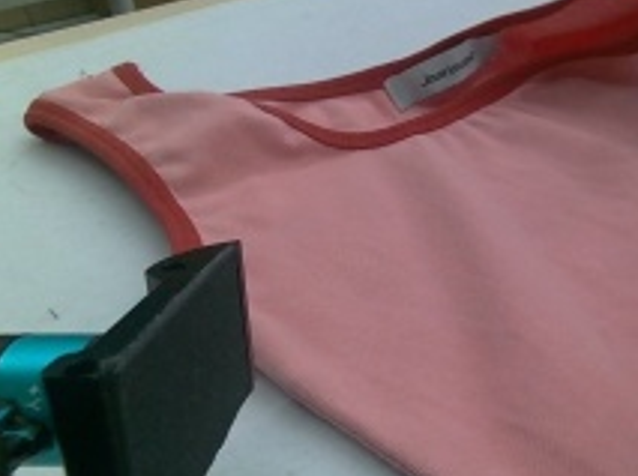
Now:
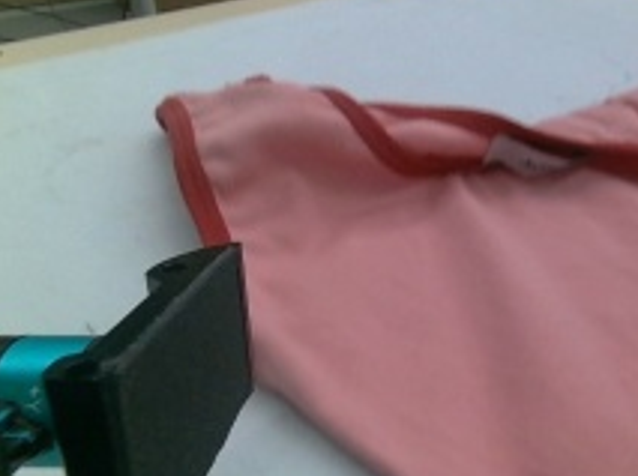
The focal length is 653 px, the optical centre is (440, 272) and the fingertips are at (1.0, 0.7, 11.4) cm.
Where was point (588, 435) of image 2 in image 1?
[565, 384]
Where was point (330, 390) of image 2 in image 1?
[296, 355]
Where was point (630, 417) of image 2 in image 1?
[609, 364]
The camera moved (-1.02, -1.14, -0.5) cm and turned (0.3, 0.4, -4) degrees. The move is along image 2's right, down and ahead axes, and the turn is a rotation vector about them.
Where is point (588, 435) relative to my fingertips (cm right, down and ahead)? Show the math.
Match in image 1: (565, 384)
Lens distortion: small
Without the rotation = (565, 384) rotated by (-0.3, -0.4, 4) degrees = (552, 396)
Disparity in y = 396 - 435 = -39 px
Pixels from centre = 396 - 272 = 124 px
Depth = (focal length * move down - pixels from centre * move ahead) / disparity = (653 * (-1.14) - 124 * (-0.5)) / (-39) = (-744.42 - (-62)) / (-39) = -682.42 / (-39) = 17.5 cm
Right of the camera = (x - centre x) * depth / focal length = (588 - 440) * 17.5 / 653 = 4.0 cm
Down from the camera = (y - centre y) * depth / focal length = (435 - 272) * 17.5 / 653 = 4.4 cm
From the fingertips = (right, down, depth) - fingertips = (4.0, 4.4, 17.5) - (1.0, 0.7, 11.4) = (3.0, 3.7, 6.1) cm
Would closing now pinch that exact spot? no
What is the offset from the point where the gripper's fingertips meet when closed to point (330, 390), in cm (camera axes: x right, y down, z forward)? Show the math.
Match in image 1: (296, 355)
Lens distortion: small
Without the rotation = (296, 355) rotated by (-0.3, -0.4, 4) degrees = (286, 348)
Disparity in x = 286 - 330 = -44 px
Pixels from centre = 286 - 440 = -154 px
Depth = (focal length * move right - pixels from centre * move ahead) / disparity = (653 * (-1.02) - (-154) * (-0.5)) / (-44) = (-666.06 - 77) / (-44) = -743.06 / (-44) = 16.9 cm
Right of the camera = (x - centre x) * depth / focal length = (330 - 440) * 16.9 / 653 = -2.8 cm
Down from the camera = (y - centre y) * depth / focal length = (390 - 272) * 16.9 / 653 = 3.1 cm
From the fingertips = (right, down, depth) - fingertips = (-2.8, 3.1, 16.9) - (1.0, 0.7, 11.4) = (-3.8, 2.4, 5.5) cm
Would closing now pinch that exact spot? no
